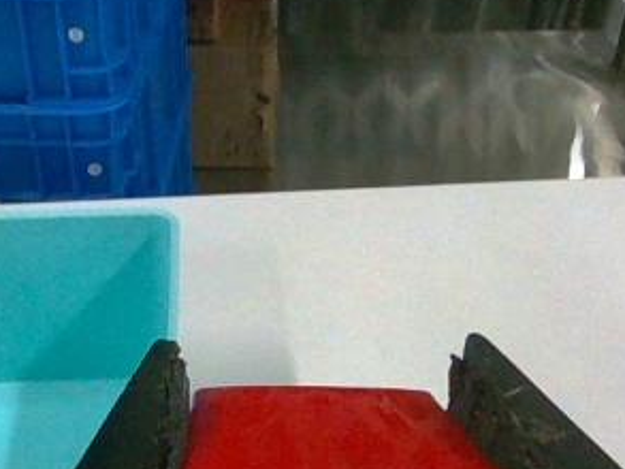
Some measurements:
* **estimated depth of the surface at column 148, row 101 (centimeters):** 68.8
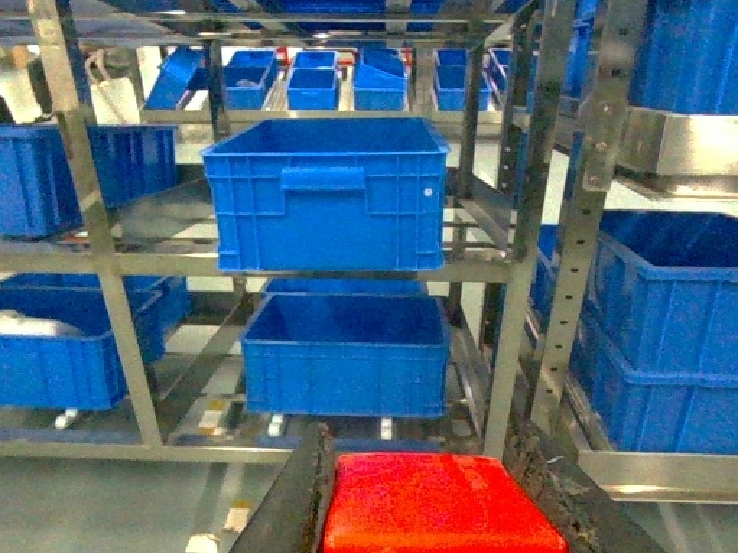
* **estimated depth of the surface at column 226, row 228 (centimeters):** 79.2
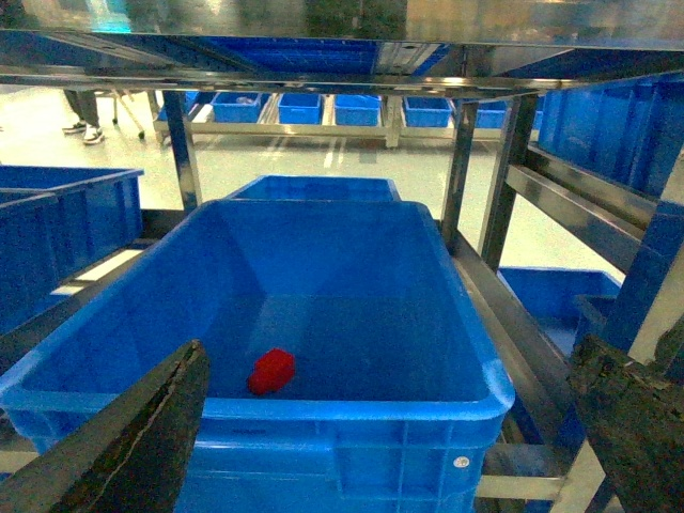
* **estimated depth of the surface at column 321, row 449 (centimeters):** 25.1
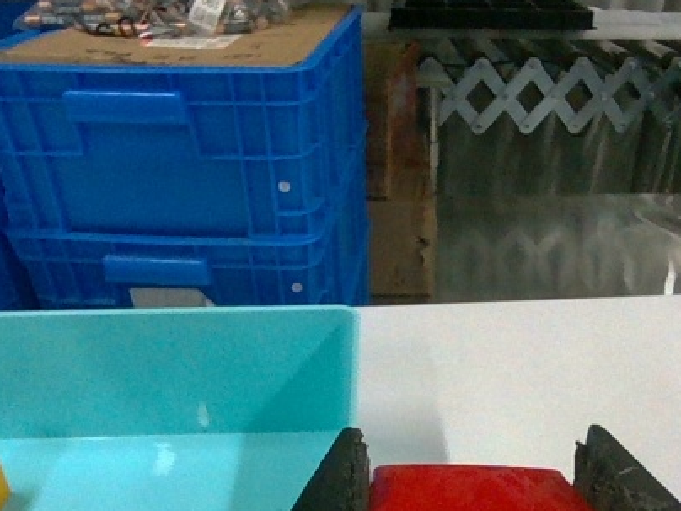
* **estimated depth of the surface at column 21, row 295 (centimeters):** 73.4
